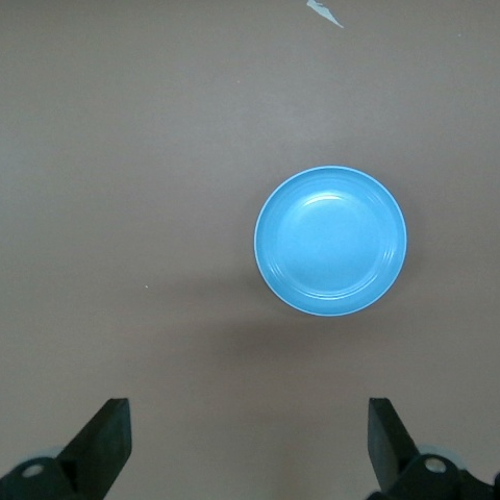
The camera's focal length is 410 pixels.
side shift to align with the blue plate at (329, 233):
8.1 centimetres right
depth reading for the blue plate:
54.1 centimetres
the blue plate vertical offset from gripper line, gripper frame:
5.7 centimetres up
